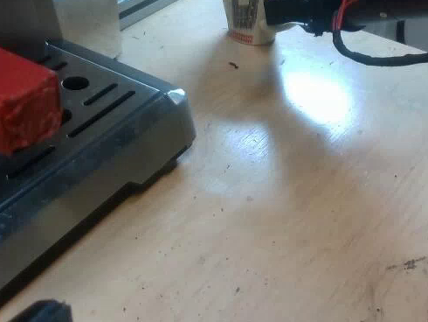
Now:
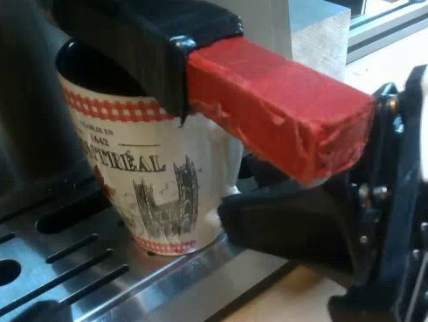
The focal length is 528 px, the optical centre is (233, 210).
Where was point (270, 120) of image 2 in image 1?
out of view
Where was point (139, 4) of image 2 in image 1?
out of view
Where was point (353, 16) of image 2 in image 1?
out of view
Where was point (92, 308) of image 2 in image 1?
out of view
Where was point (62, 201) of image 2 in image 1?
out of view
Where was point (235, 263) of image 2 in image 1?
[14, 238]
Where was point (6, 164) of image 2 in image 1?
out of view
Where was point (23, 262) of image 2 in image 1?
out of view
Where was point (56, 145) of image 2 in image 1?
out of view
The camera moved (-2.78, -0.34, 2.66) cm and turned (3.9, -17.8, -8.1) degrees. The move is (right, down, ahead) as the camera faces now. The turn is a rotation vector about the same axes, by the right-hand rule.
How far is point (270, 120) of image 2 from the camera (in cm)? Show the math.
Same point in image 1: out of view, so can't triangulate
Depth by eye ≈ 11.7 cm
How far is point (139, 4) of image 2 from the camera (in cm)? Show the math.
Same point in image 1: out of view, so can't triangulate
Depth by eye ≈ 14.8 cm
